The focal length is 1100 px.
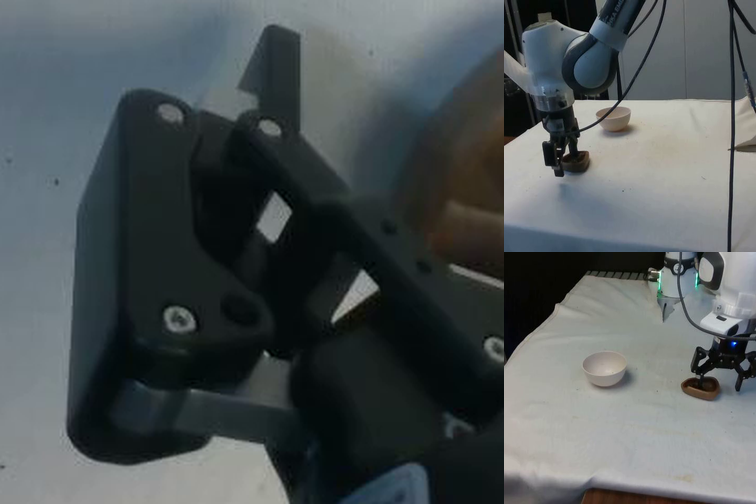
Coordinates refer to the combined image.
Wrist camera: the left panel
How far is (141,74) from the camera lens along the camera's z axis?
0.258 m

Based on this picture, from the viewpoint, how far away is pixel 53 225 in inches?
11.20

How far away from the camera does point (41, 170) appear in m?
0.274

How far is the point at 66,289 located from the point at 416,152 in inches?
3.98

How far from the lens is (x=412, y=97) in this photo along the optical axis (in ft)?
0.871

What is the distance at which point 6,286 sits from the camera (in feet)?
0.974

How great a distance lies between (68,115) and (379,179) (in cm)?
7.8

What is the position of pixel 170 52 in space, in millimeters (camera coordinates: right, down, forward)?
(-19, -46, 255)

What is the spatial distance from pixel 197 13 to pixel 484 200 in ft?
0.289

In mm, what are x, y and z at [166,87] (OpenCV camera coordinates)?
(-20, -38, 261)

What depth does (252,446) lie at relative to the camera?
342 mm

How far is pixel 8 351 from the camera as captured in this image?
1.024 ft

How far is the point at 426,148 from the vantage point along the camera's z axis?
0.846 feet

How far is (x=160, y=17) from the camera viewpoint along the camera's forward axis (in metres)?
0.250

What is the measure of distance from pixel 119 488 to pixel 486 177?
157 mm

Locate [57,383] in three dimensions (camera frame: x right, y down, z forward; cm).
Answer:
(-5.6, 3.8, 32.0)
